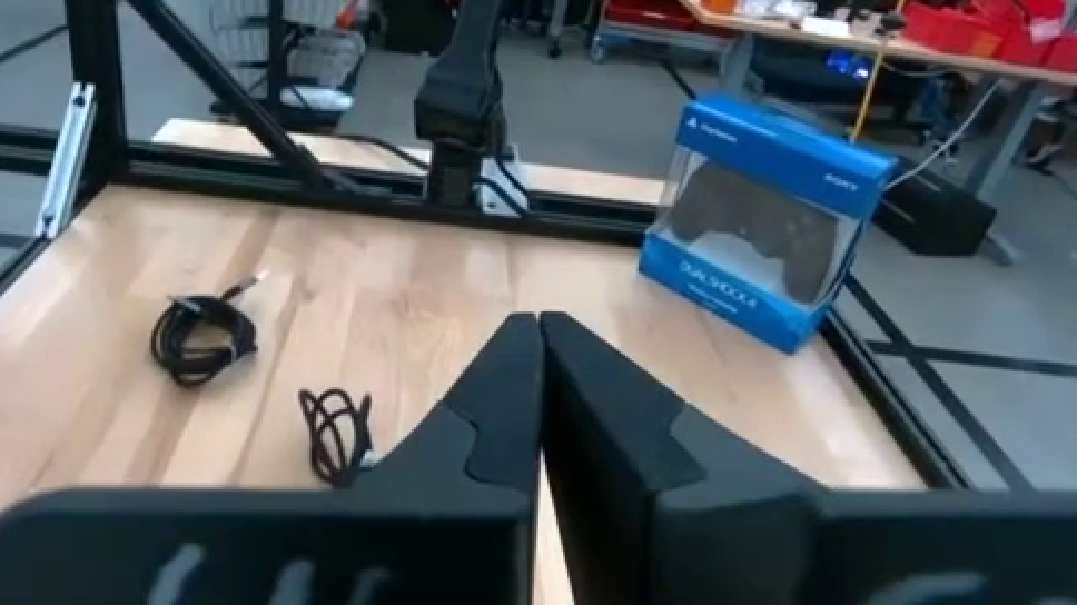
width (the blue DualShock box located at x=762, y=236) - 17.2 centimetres
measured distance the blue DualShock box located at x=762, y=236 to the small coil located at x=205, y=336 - 48.6 centimetres
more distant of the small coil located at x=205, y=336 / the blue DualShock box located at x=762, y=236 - The blue DualShock box
